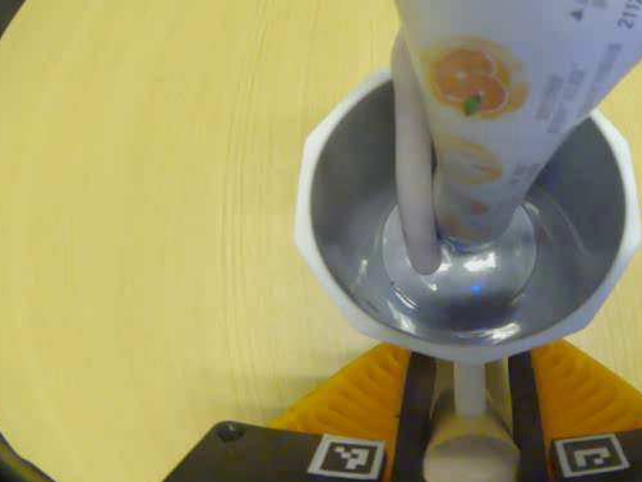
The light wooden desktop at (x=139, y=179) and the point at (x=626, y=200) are 0.245 metres apart.
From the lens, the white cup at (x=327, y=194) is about 0.100 metres away.
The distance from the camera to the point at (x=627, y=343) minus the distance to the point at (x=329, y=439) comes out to 0.057 metres.
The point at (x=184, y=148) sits 0.228 metres from the camera.
